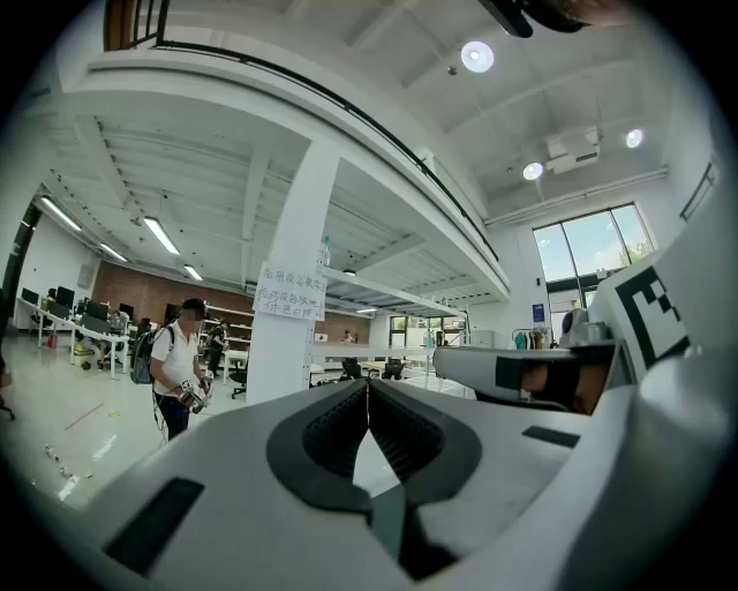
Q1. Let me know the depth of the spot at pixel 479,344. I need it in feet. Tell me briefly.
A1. Around 13.9 ft.

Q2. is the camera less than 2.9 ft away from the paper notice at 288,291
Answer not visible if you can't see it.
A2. yes

